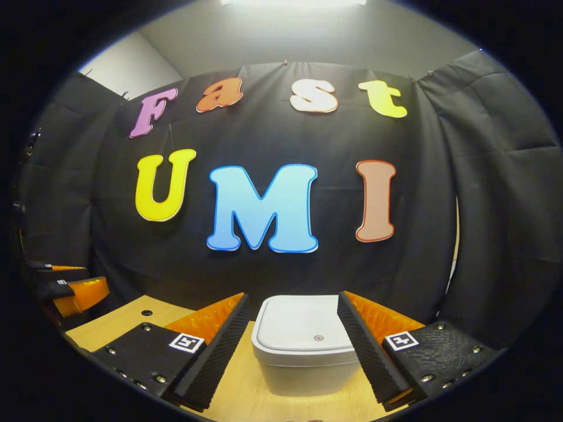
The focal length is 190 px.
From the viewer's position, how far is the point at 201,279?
0.555 meters

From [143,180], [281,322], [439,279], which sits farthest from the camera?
[143,180]

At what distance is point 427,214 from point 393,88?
0.638 m

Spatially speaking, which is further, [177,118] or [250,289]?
[177,118]

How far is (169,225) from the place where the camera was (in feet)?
1.878

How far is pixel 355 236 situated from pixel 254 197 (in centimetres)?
32.3

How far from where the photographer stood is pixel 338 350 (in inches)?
7.20

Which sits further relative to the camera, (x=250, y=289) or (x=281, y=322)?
(x=250, y=289)

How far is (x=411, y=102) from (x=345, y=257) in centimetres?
79.3

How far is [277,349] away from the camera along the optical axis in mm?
195

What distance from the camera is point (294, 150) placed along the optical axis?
55.3cm

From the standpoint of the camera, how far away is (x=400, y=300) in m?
0.493

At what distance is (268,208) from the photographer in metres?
0.530

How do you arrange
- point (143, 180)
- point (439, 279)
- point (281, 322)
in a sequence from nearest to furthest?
point (281, 322) → point (439, 279) → point (143, 180)

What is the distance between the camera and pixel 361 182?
529mm

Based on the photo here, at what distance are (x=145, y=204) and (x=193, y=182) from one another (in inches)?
9.40

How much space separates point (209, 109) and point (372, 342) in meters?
0.832

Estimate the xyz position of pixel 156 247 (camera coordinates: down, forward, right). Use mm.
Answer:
(149, 574, -467)

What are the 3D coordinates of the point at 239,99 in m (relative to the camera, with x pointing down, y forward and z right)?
(-0.493, 0.595, -0.169)

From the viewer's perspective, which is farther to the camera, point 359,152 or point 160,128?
point 160,128

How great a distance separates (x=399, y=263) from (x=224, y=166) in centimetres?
67.7

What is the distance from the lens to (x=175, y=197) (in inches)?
22.27

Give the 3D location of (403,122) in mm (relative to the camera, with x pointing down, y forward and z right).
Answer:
(-395, 533, 462)
